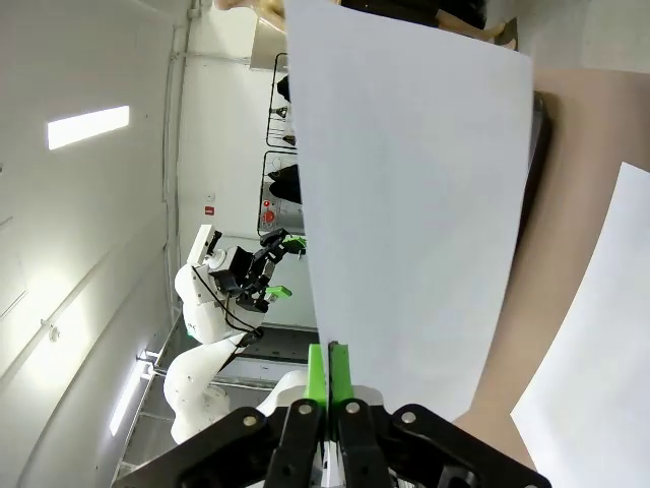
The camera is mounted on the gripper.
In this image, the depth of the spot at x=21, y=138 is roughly 1.43 m.
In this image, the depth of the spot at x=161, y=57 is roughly 3.06 m.
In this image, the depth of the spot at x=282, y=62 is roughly 3.46 m.
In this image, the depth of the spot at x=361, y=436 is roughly 0.08 m.
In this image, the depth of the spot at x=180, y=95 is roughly 3.58 m.
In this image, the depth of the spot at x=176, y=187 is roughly 4.09 m.
